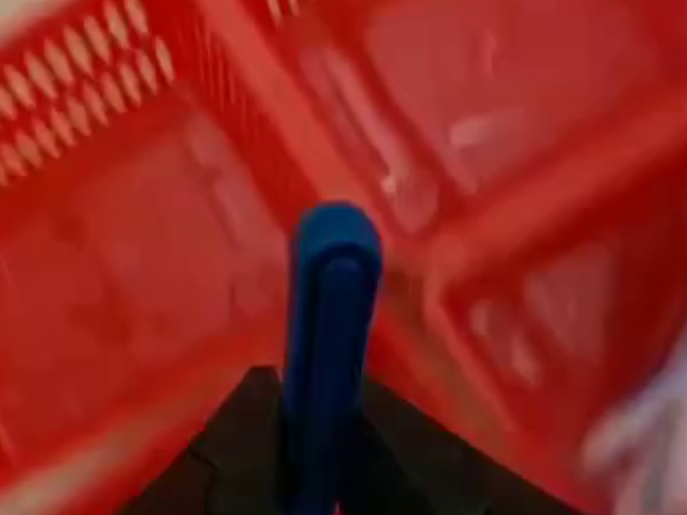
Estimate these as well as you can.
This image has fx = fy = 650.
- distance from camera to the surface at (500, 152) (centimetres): 21.7
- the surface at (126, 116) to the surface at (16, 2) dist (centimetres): 7.4
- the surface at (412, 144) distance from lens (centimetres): 21.8
